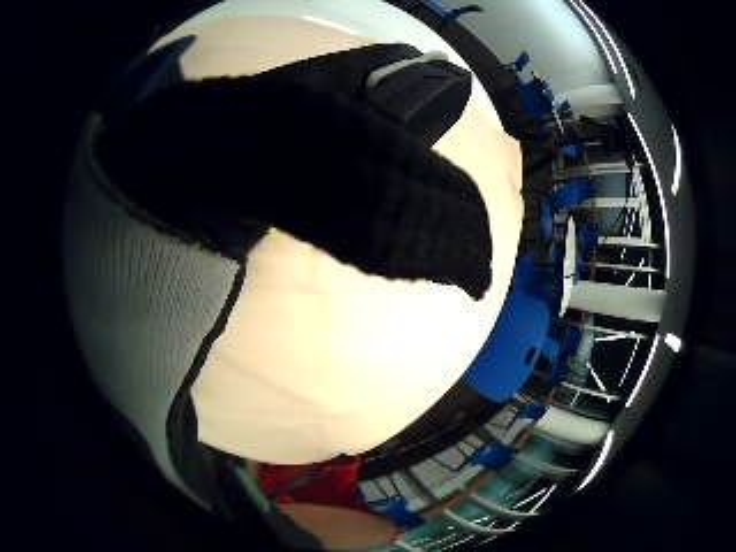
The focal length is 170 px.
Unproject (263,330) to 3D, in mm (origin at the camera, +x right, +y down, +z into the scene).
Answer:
(-119, 70, 161)

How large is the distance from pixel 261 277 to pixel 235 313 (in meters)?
0.049

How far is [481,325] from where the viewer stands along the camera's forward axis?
35.3 centimetres

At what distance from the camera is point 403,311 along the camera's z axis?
238 mm

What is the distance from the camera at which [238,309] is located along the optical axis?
0.482 feet

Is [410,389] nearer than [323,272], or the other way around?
[323,272]

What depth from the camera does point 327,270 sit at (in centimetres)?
18.7

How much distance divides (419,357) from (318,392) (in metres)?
0.172

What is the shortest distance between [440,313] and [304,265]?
0.224 metres

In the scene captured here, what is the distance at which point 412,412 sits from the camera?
0.995 ft

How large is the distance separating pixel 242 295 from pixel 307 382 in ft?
0.449

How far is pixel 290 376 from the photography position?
0.179m

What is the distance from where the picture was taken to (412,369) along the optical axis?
0.269 meters

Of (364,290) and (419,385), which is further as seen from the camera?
(419,385)

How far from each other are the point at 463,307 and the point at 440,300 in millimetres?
74

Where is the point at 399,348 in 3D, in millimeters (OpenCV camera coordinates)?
(39, 125, 246)

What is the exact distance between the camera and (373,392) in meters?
0.241

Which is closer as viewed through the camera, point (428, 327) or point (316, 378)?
point (316, 378)

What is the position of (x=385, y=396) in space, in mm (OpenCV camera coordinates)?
(20, 227, 254)

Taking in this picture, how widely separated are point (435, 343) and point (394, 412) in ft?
0.557

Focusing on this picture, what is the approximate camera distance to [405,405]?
28.6cm
